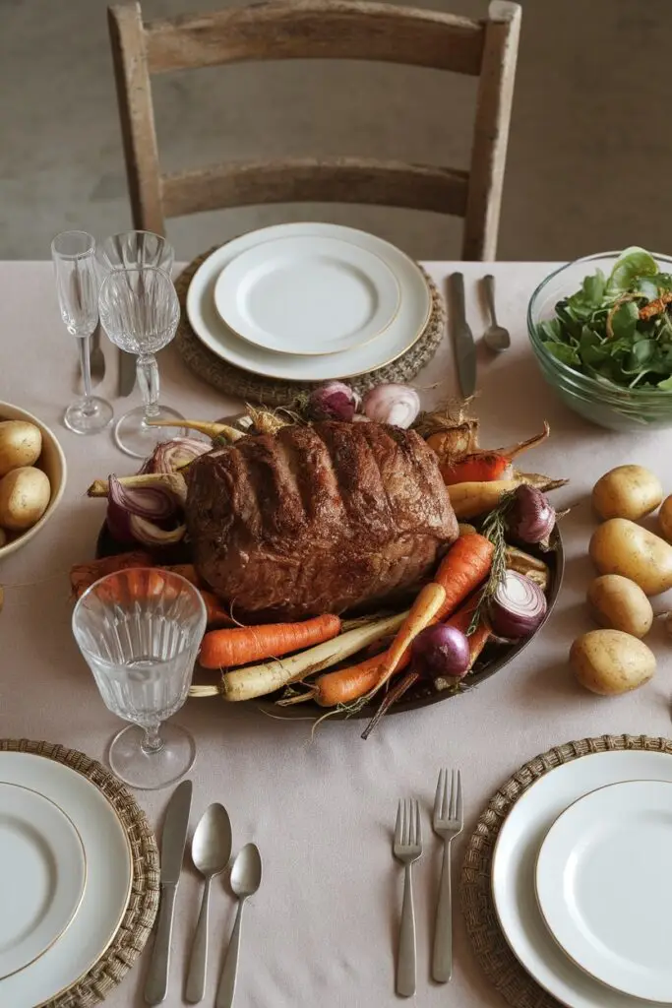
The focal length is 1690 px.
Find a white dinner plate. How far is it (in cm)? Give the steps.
Position in the image: (324, 362)
Opposite edges: (186, 311), (430, 309)
Span in pixels = √((430 - 186)² + (311 - 309)²) = 244 px
True span ≈ 27.7 cm
Distance from the camera = focal length × true span / span in pixels = 1690 × 27.7 / 244 = 191.9 cm
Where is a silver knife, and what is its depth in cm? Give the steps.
Position in the image: (167, 889)
Opposite edges: (153, 1004), (183, 781)
Span in pixels = √((183 - 153)² + (1004 - 781)²) = 225 px
True span ≈ 19.0 cm
Distance from the camera = focal length × true span / span in pixels = 1690 × 19.0 / 225 = 142.7 cm
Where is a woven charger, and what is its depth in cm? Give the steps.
Position in the image: (294, 388)
Opposite edges: (179, 351), (431, 355)
Span in pixels = √((431 - 179)² + (355 - 351)²) = 252 px
True span ≈ 28.0 cm
Distance from the camera = focal length × true span / span in pixels = 1690 × 28.0 / 252 = 187.8 cm
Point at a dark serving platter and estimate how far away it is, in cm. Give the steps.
Position in the image: (418, 689)
Opposite edges: (95, 552), (527, 645)
Span in pixels = √((527 - 95)² + (645 - 552)²) = 442 px
True span ≈ 40.7 cm
Distance from the camera = focal length × true span / span in pixels = 1690 × 40.7 / 442 = 155.6 cm
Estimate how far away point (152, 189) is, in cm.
218.0
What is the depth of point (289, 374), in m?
1.862
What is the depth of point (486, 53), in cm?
207.3
